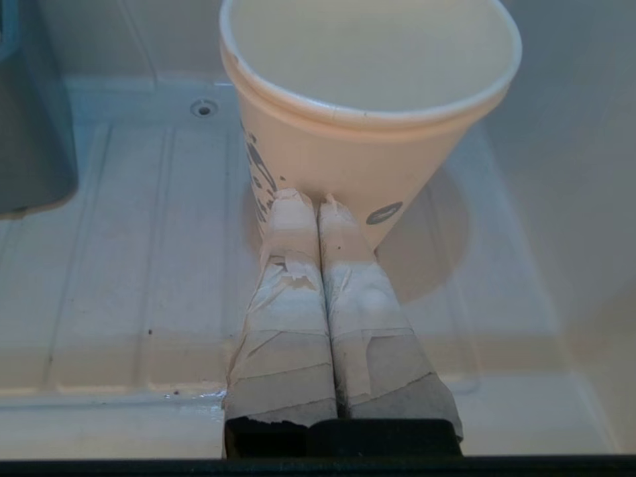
Of pixel (535,394) and pixel (140,426), the camera is closer to pixel (140,426).
Of pixel (152,278) and pixel (211,89), the camera is closer to pixel (152,278).
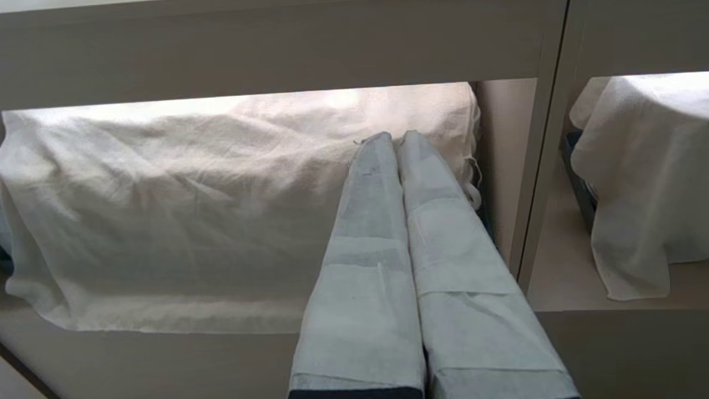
Of pixel (524,107) and pixel (166,180), the camera is closer to pixel (524,107).
Of pixel (110,129) and pixel (534,128), the camera is closer to pixel (534,128).
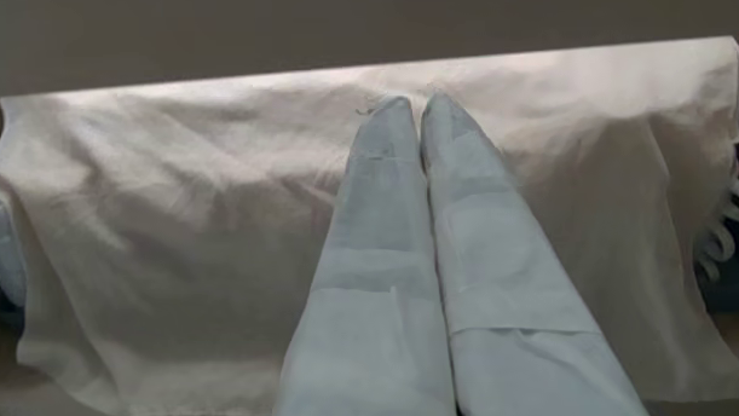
Of pixel (371,47) and pixel (203,373), the camera is closer to pixel (371,47).
